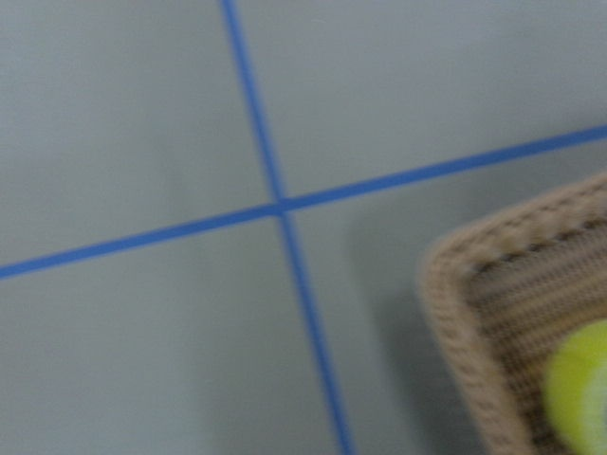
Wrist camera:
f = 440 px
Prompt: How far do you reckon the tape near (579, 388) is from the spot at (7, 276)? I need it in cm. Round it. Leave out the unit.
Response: 45

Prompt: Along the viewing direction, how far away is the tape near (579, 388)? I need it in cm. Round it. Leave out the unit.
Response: 29

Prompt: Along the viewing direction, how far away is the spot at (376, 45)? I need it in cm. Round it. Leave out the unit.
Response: 35

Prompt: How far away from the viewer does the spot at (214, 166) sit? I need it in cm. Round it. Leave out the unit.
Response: 36

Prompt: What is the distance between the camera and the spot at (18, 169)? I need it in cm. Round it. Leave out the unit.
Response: 37

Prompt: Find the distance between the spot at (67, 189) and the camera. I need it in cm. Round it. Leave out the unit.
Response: 37

